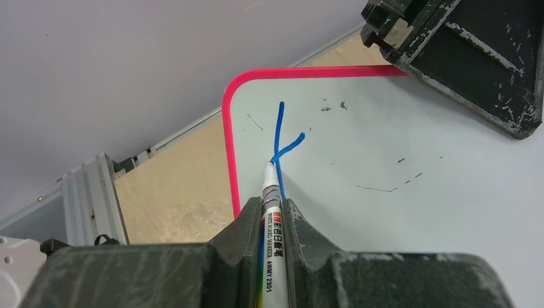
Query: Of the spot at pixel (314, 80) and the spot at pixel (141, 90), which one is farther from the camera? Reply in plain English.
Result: Checking the spot at pixel (141, 90) against the spot at pixel (314, 80), the farther from the camera turns out to be the spot at pixel (141, 90).
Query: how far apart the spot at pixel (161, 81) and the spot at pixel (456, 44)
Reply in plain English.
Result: The Euclidean distance from the spot at pixel (161, 81) to the spot at pixel (456, 44) measures 493 millimeters.
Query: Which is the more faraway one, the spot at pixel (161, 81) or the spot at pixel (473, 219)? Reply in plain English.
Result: From the camera's viewpoint, the farther of the spot at pixel (161, 81) and the spot at pixel (473, 219) is the spot at pixel (161, 81).
